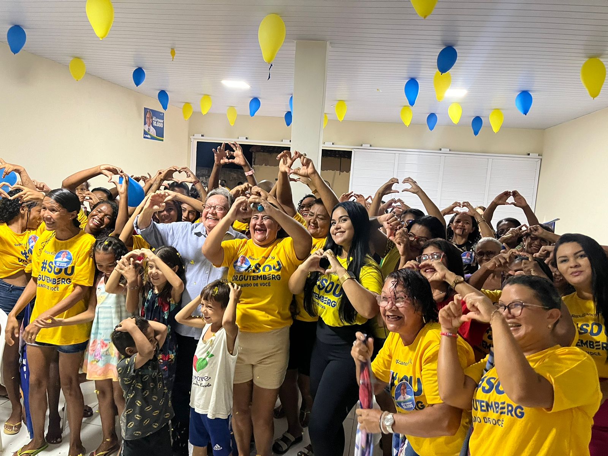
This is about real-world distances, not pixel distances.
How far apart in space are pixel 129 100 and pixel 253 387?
21.1 feet

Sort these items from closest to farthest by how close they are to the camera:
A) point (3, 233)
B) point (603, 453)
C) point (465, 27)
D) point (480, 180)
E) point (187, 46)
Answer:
point (603, 453) → point (3, 233) → point (465, 27) → point (187, 46) → point (480, 180)

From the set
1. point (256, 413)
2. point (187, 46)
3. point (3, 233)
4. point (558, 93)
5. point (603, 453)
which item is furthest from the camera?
point (558, 93)

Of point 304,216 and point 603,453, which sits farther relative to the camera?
point 304,216

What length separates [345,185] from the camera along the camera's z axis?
28.6 feet

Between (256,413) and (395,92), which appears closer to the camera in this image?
(256,413)

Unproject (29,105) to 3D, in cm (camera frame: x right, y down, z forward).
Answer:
(-348, -155, 514)

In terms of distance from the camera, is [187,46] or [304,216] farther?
[187,46]

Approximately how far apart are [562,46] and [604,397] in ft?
11.5

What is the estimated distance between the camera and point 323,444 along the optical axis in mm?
1884

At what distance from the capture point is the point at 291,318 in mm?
2166

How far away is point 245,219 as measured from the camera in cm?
279

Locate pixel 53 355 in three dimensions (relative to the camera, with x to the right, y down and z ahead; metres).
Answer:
(-1.43, 0.73, 2.32)

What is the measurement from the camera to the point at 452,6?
3.17 metres

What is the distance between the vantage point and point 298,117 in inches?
154

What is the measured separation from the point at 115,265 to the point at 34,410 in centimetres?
97

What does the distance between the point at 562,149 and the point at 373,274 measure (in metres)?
6.87

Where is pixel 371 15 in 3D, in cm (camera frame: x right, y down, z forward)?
(57, -179, 342)

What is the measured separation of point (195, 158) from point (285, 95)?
128 inches

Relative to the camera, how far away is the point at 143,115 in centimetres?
741

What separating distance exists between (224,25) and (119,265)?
9.38 ft

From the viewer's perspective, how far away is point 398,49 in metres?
4.20

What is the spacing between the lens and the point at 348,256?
2.01 m
